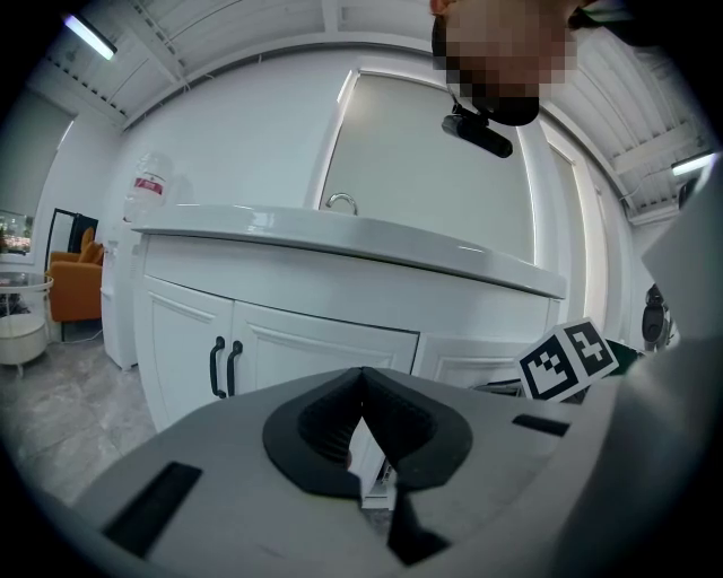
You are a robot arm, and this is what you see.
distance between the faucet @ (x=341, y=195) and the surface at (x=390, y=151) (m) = 0.629
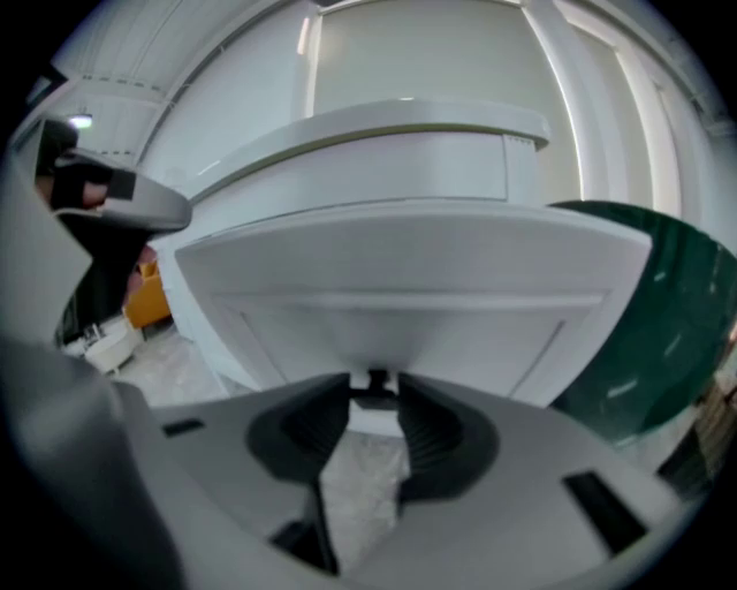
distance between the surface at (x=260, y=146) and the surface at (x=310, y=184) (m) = 0.121
